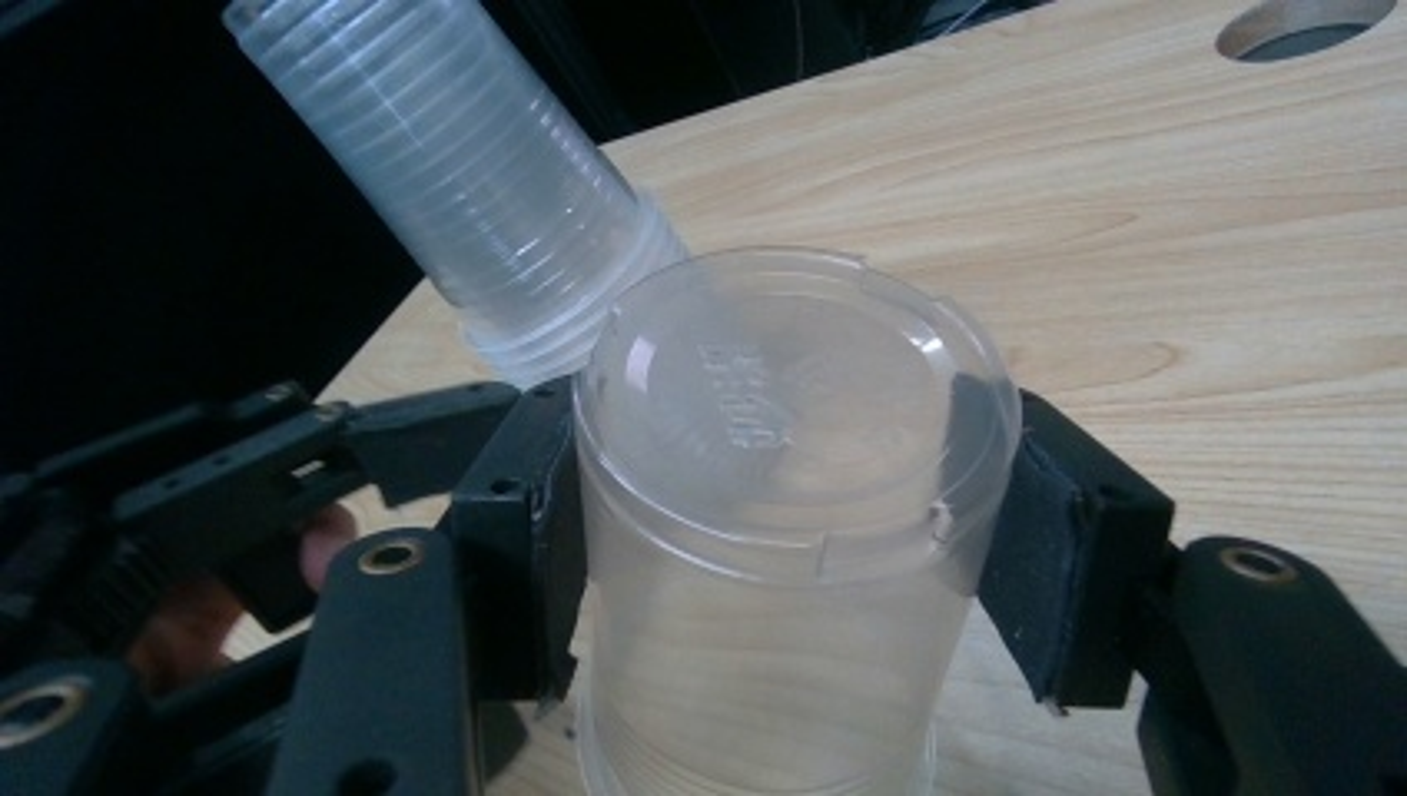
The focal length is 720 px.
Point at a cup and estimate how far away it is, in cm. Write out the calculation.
Position in the image: (798, 406)
Endpoints: (585, 522), (990, 522)
Apparent span = 990 - 585 = 405 px
Real span: about 4.6 cm
Depth = focal length * real span / apparent span = 720 * 4.6 / 405 = 8.2 cm
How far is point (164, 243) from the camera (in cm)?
89.5
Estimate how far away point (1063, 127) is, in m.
0.29
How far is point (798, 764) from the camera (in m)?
0.09
